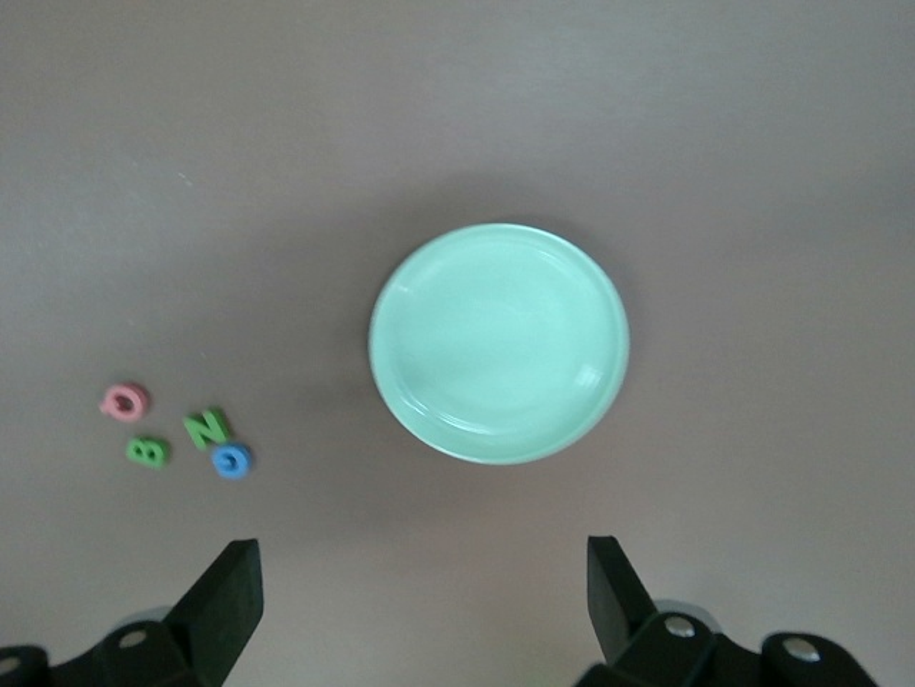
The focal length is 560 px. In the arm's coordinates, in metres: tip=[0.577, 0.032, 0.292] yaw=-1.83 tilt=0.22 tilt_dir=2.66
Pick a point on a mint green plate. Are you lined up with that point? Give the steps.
Mint green plate: at (501, 332)
Where the gripper would land: (460, 301)
Error right in the image ≈ 0.032 m
Error up in the image ≈ -0.027 m
Image right, in the arm's axes = (cos(yaw), sin(yaw)) = (cos(-1.83), sin(-1.83)) = (-0.256, -0.967)
Image up, in the arm's axes = (-sin(yaw), cos(yaw)) = (0.967, -0.256)
Move = error right × image right + error up × image up = 0.032 × (-0.256, -0.967) + (-0.027) × (0.967, -0.256) = (-0.034, -0.024) m
Target = tip + move = (0.577, 0.032) + (-0.034, -0.024) = (0.543, 0.008) m
Distance to move = √((-0.034)² + (-0.024)²) = 0.042 m
Lined up (within 0.02 m)? 0.042 ≥ 0.02, so no
